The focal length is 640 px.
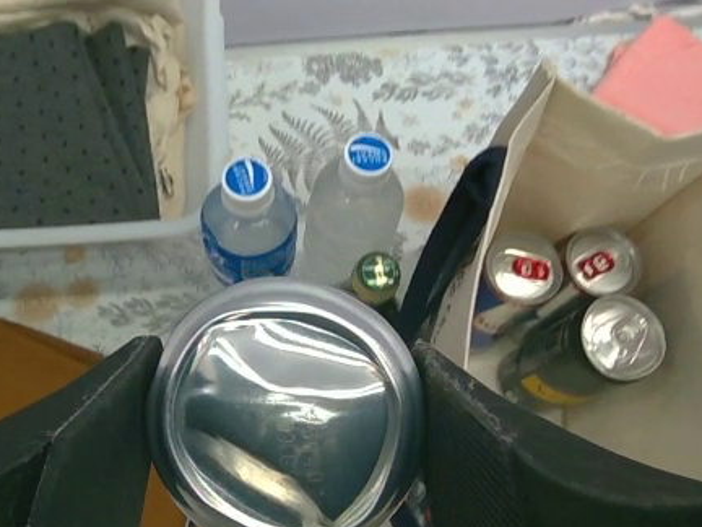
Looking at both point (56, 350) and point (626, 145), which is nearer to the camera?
point (626, 145)

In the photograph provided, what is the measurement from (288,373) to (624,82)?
0.639 meters

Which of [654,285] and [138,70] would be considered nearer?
[654,285]

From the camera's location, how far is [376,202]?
0.402m

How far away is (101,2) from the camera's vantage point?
0.532 m

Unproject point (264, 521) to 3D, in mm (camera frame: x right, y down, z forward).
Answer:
(-17, 49, 119)

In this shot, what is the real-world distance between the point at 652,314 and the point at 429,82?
33.9cm

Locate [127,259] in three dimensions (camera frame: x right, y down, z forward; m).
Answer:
(-0.198, -0.004, 0.550)

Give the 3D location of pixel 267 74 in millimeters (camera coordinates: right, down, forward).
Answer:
(-85, -191, 643)

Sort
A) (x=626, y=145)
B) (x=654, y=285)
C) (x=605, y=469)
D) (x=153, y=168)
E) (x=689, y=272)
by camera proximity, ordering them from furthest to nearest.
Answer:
(x=153, y=168) > (x=654, y=285) > (x=689, y=272) > (x=626, y=145) > (x=605, y=469)

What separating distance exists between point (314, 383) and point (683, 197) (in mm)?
377

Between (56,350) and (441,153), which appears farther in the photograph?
(441,153)

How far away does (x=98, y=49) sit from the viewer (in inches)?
21.23

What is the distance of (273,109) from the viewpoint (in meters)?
0.626

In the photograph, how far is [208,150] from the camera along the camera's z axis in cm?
48.2

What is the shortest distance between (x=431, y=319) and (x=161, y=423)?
269 millimetres

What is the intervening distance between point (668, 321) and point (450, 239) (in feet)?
0.624

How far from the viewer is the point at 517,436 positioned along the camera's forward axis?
0.091 meters

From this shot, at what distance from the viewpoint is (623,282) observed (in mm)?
445

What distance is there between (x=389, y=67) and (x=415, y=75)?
28mm

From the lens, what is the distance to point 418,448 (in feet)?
0.416

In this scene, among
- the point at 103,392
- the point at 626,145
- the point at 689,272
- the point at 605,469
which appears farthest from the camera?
the point at 689,272

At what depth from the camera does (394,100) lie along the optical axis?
64.5cm
